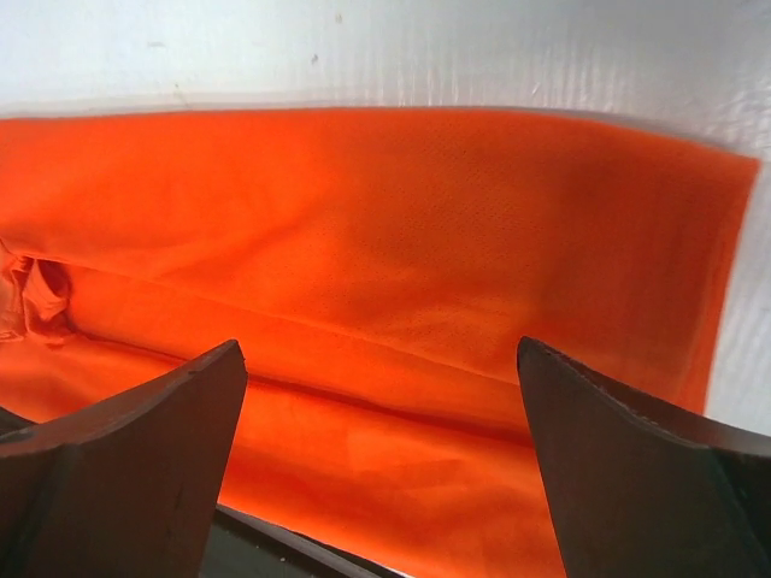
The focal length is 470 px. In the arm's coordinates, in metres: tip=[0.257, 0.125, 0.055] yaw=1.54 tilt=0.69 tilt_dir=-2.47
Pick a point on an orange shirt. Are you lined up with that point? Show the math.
Orange shirt: pixel (378, 253)
Where the gripper would land if lowered straight down: (433, 305)
Gap right in the image ≈ -0.023 m
Gap up in the image ≈ 0.018 m
Image right, in the arm's axes = (cos(yaw), sin(yaw)) = (cos(1.54), sin(1.54)) = (0.031, 1.000)
Image up, in the arm's axes = (-sin(yaw), cos(yaw)) = (-1.000, 0.031)
Move = gap right · image right + gap up · image up = -0.023 · (0.031, 1.000) + 0.018 · (-1.000, 0.031) = (-0.019, -0.022) m
New position = tip + move = (0.257, 0.125) + (-0.019, -0.022) = (0.238, 0.103) m
Distance to move = √((-0.019)² + (-0.022)²) = 0.029 m
Lined up (within 0.02 m)? 0.029 ≥ 0.02, so no
